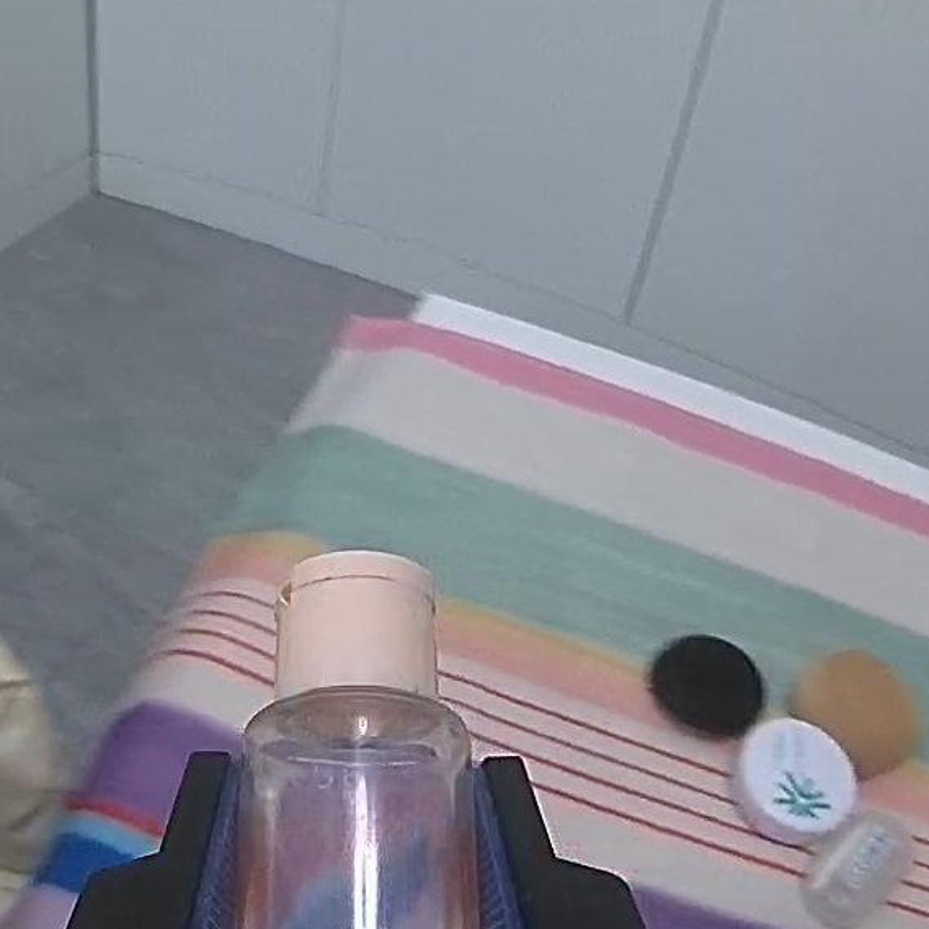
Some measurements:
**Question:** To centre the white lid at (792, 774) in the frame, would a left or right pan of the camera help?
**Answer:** Right

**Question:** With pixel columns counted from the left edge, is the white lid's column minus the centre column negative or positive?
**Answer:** Positive

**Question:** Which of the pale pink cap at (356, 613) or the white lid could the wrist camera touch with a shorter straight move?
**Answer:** The pale pink cap

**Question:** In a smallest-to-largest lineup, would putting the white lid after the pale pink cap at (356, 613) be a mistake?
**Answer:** No

